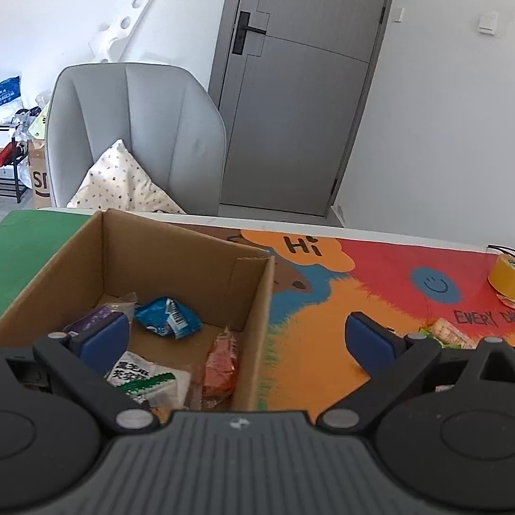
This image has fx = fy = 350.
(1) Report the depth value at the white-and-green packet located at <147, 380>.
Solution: 0.207 meters
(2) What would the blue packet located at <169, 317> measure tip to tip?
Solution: 0.051 meters
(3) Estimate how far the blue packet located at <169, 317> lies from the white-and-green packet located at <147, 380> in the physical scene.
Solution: 0.083 meters
